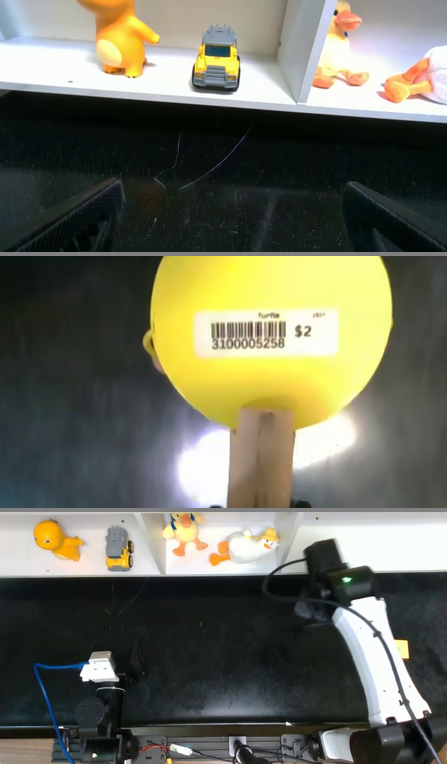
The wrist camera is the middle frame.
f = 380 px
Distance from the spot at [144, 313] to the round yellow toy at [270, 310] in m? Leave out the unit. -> 0.171
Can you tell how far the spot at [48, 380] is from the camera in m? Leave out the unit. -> 0.251
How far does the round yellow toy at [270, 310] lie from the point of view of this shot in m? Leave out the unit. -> 0.091
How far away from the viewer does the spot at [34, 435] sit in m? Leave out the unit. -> 0.254
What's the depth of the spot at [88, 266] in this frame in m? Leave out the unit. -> 0.243
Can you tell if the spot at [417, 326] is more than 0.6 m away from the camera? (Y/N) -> N
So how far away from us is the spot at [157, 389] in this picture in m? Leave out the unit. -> 0.254
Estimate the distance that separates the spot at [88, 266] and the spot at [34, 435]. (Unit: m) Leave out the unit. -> 0.118
